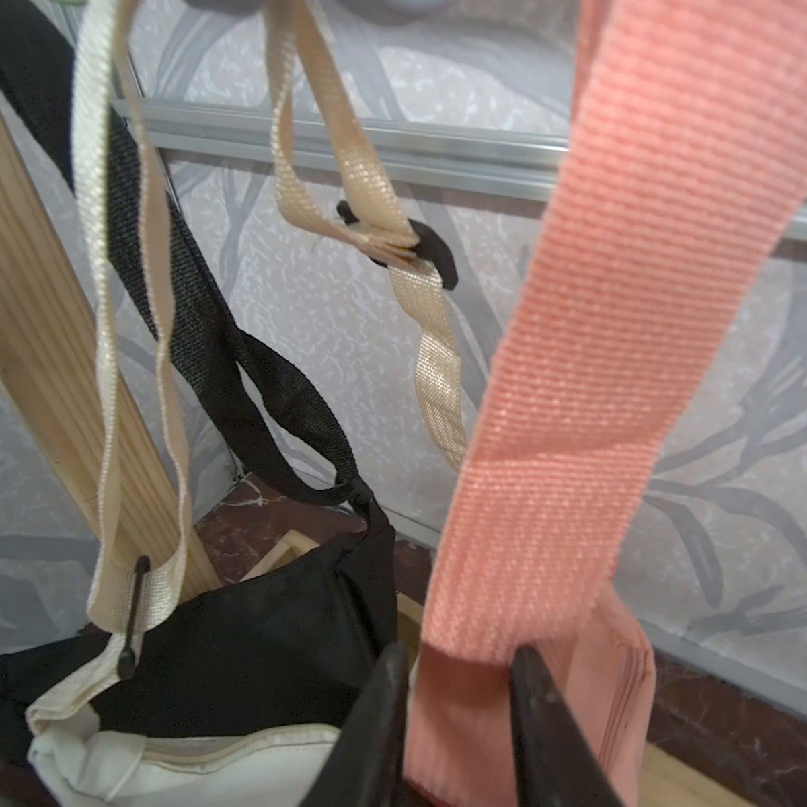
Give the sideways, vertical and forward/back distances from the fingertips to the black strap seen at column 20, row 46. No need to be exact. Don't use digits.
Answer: five inches left, five inches up, three inches forward
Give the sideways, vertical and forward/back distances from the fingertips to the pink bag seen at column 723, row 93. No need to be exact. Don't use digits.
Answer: one inch right, four inches up, zero inches forward
